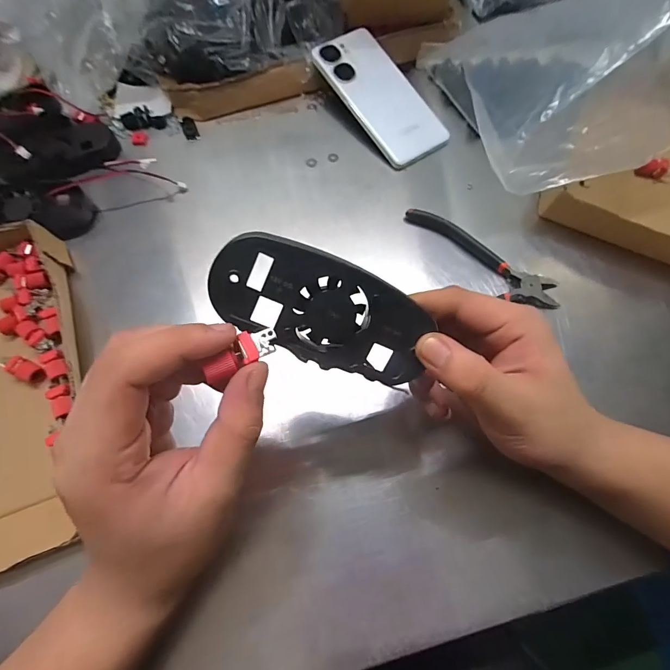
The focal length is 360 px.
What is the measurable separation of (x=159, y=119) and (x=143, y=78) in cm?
6.9

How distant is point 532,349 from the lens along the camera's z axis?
7.28 inches

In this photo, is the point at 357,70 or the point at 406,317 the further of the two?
the point at 357,70

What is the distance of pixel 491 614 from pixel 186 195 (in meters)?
0.422

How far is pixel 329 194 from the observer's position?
363mm

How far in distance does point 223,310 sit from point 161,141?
32.9 centimetres

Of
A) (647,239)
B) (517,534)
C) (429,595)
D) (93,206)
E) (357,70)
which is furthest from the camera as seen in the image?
(357,70)

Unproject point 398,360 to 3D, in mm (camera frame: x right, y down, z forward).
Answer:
(33, 13, 185)

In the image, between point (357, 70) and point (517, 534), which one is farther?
point (357, 70)

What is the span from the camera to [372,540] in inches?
10.36

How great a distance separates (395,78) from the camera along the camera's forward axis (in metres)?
0.394

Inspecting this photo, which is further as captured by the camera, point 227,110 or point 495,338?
point 227,110

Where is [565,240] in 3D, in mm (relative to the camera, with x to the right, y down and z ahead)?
(218, -90, 343)

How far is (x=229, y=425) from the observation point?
6.09 inches

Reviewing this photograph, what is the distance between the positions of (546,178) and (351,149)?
0.190 m

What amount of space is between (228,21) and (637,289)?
491mm

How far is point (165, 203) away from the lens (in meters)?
0.353

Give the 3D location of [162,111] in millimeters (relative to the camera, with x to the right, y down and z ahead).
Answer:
(-189, -245, 397)

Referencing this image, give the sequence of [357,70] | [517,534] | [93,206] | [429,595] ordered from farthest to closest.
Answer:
[357,70]
[93,206]
[517,534]
[429,595]

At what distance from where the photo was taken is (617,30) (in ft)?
0.956

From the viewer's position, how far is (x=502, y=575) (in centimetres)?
24.9

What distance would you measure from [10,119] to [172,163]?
0.566 feet

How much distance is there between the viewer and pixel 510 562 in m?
0.255
